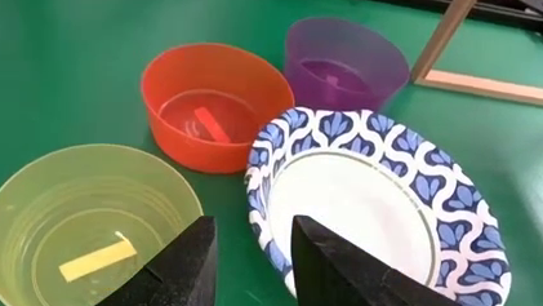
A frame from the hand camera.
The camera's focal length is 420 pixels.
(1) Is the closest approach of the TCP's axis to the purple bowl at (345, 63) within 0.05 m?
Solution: no
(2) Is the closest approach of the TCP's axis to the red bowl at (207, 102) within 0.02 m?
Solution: no
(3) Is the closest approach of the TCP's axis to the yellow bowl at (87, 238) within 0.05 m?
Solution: no
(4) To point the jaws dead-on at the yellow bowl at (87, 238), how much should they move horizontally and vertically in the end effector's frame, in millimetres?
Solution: Move 99 mm left and 81 mm down.
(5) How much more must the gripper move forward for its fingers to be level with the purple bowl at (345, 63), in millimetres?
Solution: Approximately 351 mm.
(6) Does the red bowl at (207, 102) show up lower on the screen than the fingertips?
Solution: No.
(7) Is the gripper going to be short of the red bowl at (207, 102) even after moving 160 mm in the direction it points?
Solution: yes
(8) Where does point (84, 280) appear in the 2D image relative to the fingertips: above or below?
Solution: Point (84, 280) appears below the fingertips in the 2D image.
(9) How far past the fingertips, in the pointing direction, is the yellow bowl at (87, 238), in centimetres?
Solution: I'd say 14.2 cm.
